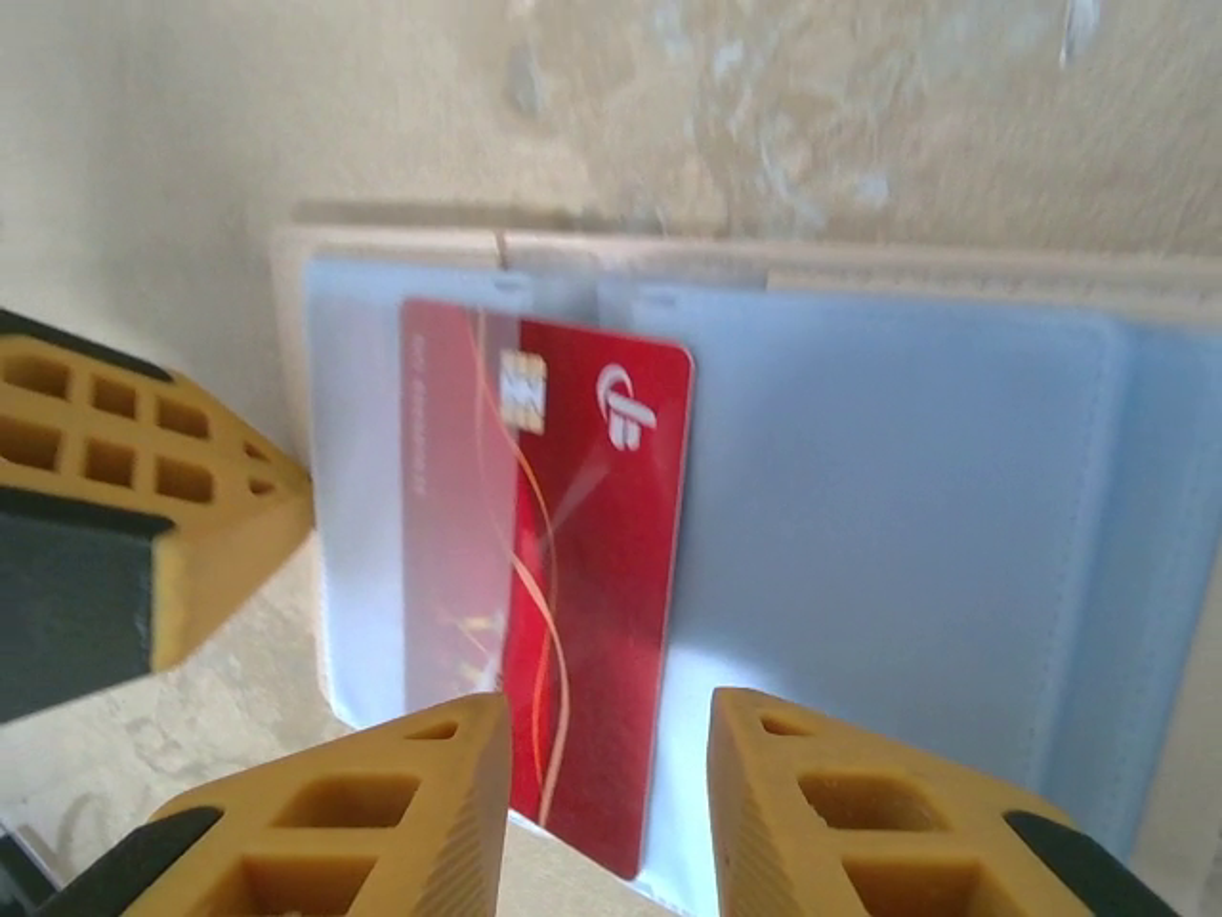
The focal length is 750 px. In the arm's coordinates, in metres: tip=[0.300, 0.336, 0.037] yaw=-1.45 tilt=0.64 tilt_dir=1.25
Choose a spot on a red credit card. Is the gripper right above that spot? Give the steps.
Red credit card: pixel (583, 574)
Going straight down, the gripper lands at: (671, 677)
Offset right in the image ≈ -0.015 m
Offset up in the image ≈ 0.013 m
Image right, in the arm's axes = (cos(yaw), sin(yaw)) = (cos(-1.45), sin(-1.45)) = (0.121, -0.993)
Image up, in the arm's axes = (-sin(yaw), cos(yaw)) = (0.993, 0.121)
Move = offset right × image right + offset up × image up = -0.015 × (0.121, -0.993) + 0.013 × (0.993, 0.121) = (0.011, 0.016) m
Target = tip + move = (0.300, 0.336) + (0.011, 0.016) = (0.311, 0.352) m
Distance to move = √(0.011² + 0.016²) = 0.019 m
Lined up (within 0.02 m)? 0.019 < 0.02, so yes
